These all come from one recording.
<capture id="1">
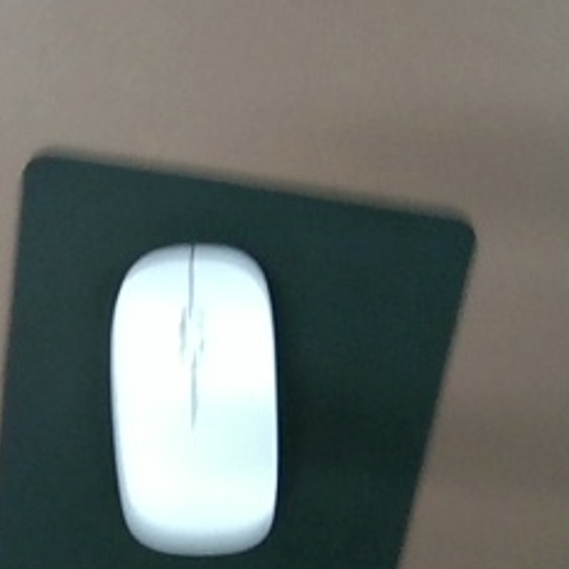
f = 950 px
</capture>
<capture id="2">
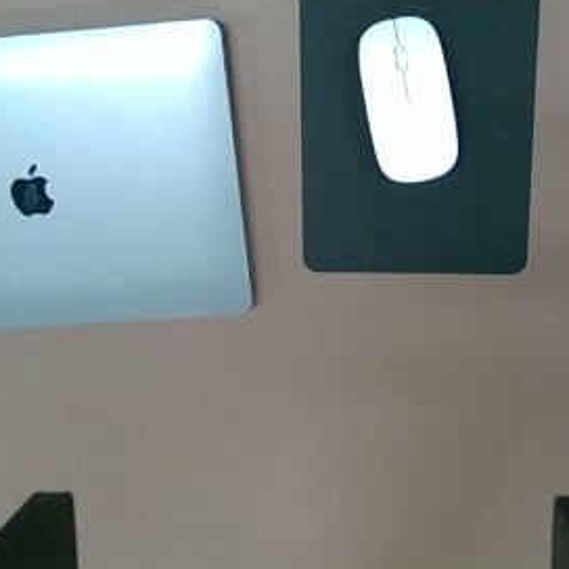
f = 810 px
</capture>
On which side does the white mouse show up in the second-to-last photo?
left
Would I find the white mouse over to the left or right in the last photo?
right
